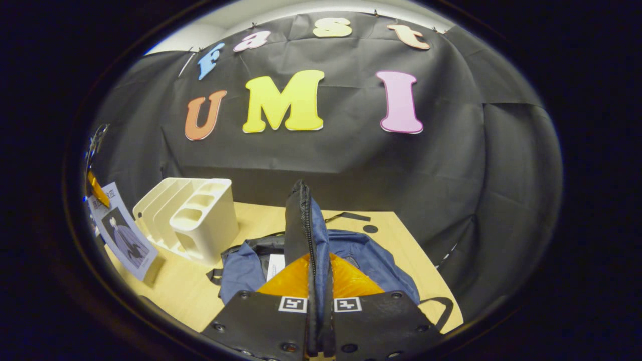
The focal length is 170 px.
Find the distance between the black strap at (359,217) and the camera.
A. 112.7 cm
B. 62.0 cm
B. 62.0 cm
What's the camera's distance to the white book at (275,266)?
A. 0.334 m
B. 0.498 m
A. 0.334 m
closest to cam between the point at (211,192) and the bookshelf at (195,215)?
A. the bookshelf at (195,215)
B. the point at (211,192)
A. the bookshelf at (195,215)
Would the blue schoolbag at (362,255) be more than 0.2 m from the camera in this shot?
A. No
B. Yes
B. Yes
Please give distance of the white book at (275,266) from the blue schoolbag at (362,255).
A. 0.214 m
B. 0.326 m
A. 0.214 m
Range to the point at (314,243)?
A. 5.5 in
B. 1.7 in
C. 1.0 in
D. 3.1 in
A. 5.5 in
